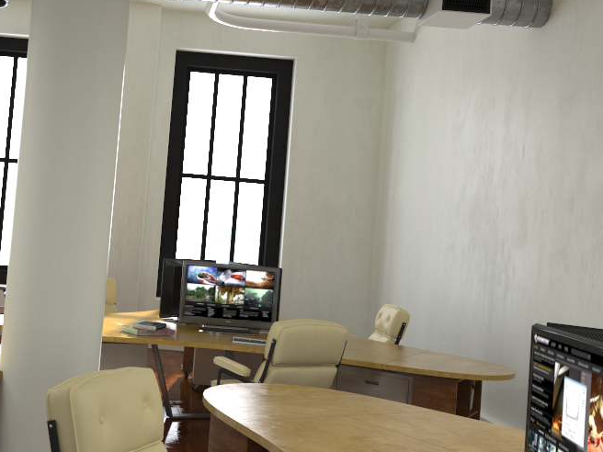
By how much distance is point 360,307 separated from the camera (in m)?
11.1

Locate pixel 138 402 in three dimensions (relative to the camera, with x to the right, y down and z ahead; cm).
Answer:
(-56, 61, 280)

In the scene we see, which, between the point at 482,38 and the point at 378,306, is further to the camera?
the point at 378,306

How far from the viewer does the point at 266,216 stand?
440 inches

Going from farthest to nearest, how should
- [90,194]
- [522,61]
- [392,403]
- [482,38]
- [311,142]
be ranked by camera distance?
[311,142] > [482,38] > [522,61] > [392,403] > [90,194]

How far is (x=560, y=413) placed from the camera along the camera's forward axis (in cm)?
294

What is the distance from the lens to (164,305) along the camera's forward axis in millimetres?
6881

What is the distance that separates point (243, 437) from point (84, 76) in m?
1.88

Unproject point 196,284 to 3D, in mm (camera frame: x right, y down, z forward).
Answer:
(-847, 479, 6659)

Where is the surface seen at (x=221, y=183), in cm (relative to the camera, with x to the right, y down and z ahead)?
(-182, -97, 1876)

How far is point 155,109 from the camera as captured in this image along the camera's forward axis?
10.5 meters

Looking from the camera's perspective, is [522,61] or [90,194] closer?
[90,194]

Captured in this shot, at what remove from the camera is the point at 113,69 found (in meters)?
4.02

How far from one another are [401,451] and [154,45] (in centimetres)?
792

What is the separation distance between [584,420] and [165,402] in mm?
4437

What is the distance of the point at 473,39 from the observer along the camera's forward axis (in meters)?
8.59

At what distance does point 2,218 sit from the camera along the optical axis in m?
10.4

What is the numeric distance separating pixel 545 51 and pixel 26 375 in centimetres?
518

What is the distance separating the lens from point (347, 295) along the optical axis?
36.3 ft

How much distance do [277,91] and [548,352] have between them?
27.5 ft

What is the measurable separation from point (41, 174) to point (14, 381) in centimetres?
104

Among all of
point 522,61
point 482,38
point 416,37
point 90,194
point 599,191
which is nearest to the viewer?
point 90,194
